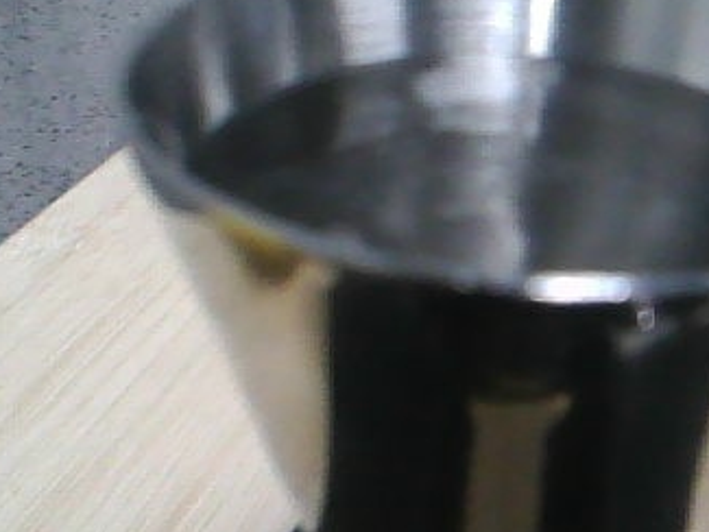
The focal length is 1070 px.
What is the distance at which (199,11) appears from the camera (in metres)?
0.093

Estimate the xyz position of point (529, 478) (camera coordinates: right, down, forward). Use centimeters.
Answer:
(1.0, 1.2, 6.1)

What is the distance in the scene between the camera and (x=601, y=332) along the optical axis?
2.09 inches

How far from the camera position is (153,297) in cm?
23.5

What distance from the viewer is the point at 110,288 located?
238mm

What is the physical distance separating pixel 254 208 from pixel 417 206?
0.017 meters

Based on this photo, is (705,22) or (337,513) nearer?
(337,513)

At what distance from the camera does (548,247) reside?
105 millimetres

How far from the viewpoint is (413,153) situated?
0.348 feet

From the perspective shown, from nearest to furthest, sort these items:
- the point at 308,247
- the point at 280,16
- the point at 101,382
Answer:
the point at 308,247 → the point at 280,16 → the point at 101,382

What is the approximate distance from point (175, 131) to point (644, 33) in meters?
0.048

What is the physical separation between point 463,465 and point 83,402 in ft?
0.527

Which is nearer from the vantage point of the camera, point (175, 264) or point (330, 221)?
point (330, 221)

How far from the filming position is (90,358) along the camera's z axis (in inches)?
8.69

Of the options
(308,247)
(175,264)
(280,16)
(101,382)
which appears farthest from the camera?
(175,264)

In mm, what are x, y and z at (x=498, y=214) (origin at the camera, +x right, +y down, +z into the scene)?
(14, -5, 106)

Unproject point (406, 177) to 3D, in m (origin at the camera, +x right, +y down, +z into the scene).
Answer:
(0.005, -0.009, 0.105)

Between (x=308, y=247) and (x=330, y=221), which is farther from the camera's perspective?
(x=330, y=221)

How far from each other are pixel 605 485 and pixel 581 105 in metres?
0.054

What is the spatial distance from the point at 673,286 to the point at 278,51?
0.058 metres

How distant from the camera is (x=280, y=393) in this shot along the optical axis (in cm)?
6.6

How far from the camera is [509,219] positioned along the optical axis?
0.105m

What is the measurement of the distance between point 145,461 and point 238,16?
0.119 metres
